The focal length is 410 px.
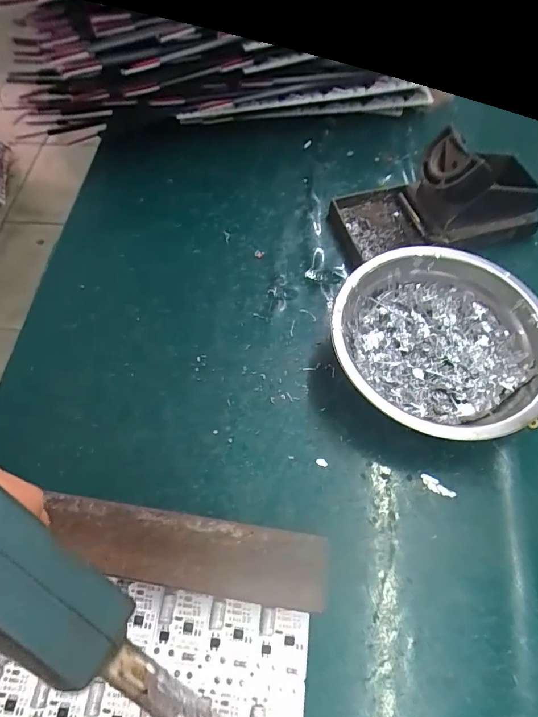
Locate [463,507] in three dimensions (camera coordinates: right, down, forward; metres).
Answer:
(0.109, 0.084, 0.226)

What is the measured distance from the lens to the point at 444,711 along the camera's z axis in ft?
0.606

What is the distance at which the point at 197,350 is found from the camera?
278mm

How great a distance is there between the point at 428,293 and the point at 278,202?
0.148 meters

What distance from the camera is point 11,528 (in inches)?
4.60

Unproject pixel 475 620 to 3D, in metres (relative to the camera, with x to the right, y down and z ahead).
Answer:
(0.105, 0.133, 0.202)

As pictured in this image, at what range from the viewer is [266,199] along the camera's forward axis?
34.8 cm

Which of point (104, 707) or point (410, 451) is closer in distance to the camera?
point (104, 707)

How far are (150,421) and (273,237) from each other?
0.170 metres

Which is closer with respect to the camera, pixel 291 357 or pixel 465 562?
pixel 465 562

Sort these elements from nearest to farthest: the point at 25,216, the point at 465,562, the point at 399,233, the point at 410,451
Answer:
the point at 465,562 < the point at 410,451 < the point at 399,233 < the point at 25,216

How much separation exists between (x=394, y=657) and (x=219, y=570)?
96 mm

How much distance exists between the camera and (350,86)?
37.9cm

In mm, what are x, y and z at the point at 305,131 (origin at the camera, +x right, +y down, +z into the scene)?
(33, -205, 372)

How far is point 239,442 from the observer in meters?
0.248

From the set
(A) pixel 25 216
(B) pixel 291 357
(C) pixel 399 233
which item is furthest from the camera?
(A) pixel 25 216

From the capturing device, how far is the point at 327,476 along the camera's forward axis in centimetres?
23.7

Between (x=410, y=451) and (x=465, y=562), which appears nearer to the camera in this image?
(x=465, y=562)

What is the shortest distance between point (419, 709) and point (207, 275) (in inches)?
11.24

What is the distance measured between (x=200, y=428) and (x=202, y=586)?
0.089m

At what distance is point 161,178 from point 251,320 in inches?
6.79

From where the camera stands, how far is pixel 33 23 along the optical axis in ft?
1.264

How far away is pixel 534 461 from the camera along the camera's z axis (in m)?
0.238
